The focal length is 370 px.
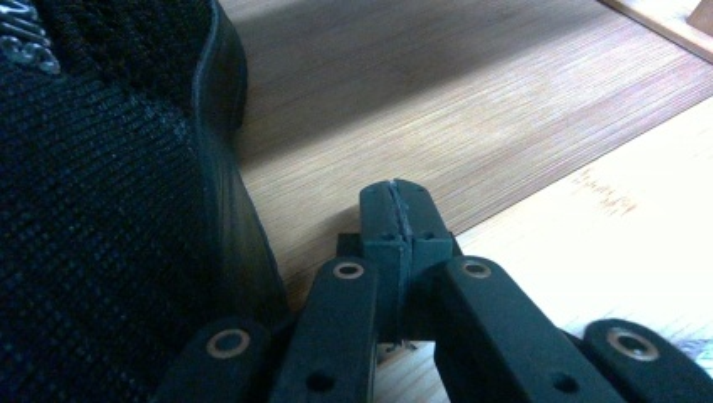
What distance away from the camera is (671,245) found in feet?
0.371

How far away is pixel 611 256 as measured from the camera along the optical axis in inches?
4.41

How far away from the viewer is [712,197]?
0.121m

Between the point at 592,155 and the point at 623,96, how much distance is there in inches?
1.41

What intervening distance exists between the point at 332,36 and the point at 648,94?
13.7 cm

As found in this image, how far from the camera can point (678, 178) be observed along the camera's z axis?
0.408 ft

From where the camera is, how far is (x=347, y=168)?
13.3 cm

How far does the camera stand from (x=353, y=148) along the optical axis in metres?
0.138

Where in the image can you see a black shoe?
(101, 183)

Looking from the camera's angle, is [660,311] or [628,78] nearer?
[660,311]

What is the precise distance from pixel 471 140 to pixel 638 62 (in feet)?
0.280

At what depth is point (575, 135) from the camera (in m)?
0.136

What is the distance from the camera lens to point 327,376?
4.9 centimetres

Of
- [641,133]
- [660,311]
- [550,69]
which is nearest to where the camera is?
[660,311]

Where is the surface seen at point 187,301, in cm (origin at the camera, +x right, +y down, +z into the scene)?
(-3.7, 2.2, 7.9)

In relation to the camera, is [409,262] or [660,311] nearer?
[409,262]

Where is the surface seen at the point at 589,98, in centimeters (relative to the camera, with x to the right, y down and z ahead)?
(9.3, -4.2, 14.5)

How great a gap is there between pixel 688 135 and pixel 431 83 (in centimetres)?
9.6
